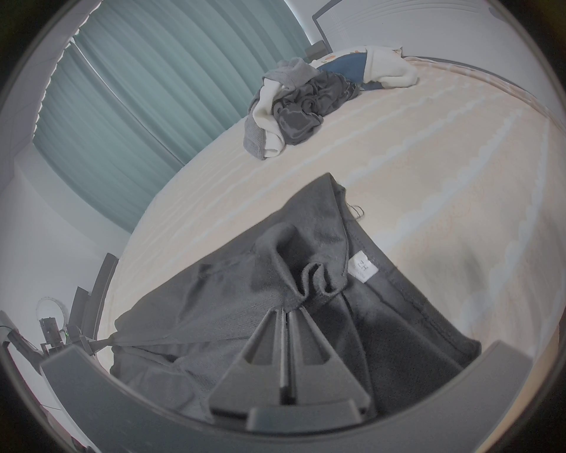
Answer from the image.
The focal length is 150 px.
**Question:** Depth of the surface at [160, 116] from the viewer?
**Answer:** 99.5 centimeters.

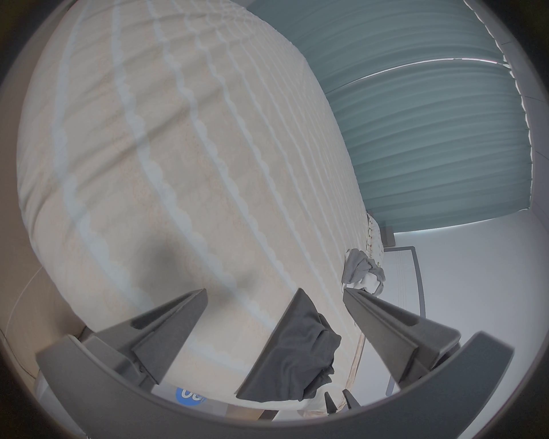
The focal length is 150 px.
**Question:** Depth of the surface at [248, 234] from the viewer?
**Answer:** 19.5 centimeters.

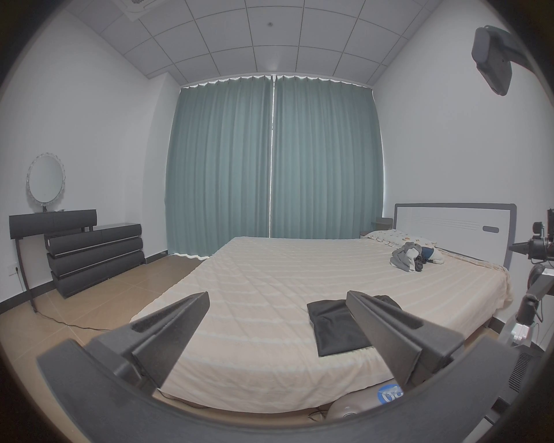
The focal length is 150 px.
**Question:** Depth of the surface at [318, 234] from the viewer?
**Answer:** 201.4 centimeters.

